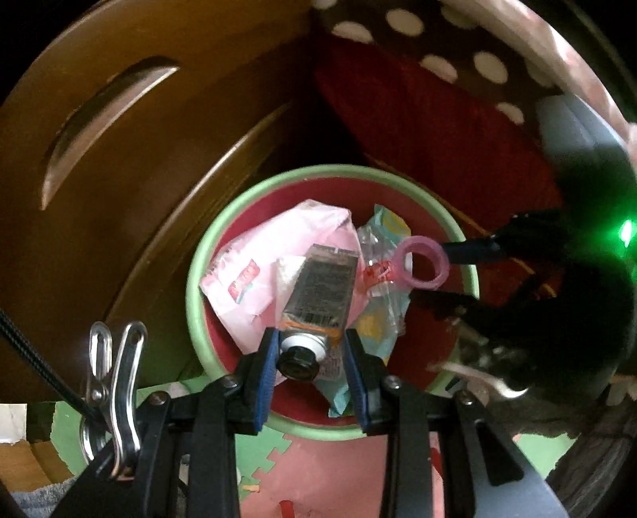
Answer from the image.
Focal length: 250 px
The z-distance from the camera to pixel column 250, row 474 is 12.4 in.
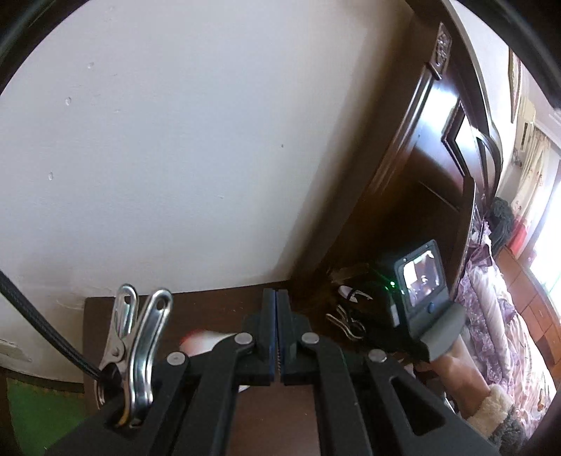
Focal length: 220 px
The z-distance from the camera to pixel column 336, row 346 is 2.9 in.
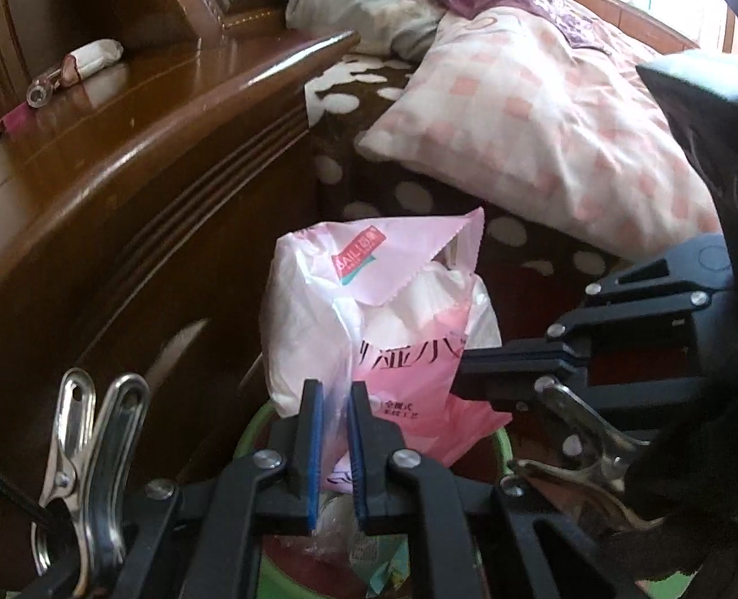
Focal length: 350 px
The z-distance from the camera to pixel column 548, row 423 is 3.8 in.
